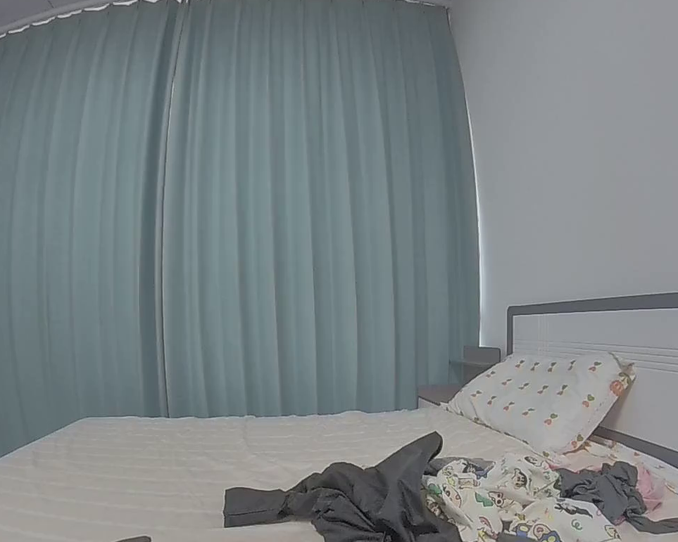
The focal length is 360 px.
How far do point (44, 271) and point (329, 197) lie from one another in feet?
5.076

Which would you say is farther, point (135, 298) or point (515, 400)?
point (135, 298)

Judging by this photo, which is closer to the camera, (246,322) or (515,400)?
(515,400)

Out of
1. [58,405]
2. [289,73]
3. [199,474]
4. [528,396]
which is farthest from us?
[289,73]

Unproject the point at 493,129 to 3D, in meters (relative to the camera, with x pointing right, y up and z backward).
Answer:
(0.802, 0.769, -1.864)

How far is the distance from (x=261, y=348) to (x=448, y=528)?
137.8cm

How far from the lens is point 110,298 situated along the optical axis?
1.636 metres

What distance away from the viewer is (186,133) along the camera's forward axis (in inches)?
72.77

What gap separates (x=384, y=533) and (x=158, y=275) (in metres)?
1.618

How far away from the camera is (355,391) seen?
5.732 ft

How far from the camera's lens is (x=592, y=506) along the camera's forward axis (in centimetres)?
47.2

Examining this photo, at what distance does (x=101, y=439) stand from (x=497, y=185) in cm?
208.2

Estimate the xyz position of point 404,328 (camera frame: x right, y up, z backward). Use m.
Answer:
(0.347, -0.296, -1.899)

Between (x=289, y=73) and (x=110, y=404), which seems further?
(x=289, y=73)

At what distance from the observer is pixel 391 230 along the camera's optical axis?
193.8 cm

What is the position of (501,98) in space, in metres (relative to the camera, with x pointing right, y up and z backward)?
(0.817, 0.910, -1.768)

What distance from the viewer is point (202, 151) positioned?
1842mm

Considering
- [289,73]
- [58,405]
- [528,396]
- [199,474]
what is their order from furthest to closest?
[289,73], [58,405], [528,396], [199,474]

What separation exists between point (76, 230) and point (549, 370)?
2.244 meters

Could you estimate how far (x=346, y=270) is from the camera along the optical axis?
185.5 centimetres

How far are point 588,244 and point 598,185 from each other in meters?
0.211

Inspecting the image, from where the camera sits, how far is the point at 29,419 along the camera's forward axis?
1.456 m

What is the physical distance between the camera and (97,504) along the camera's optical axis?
571mm
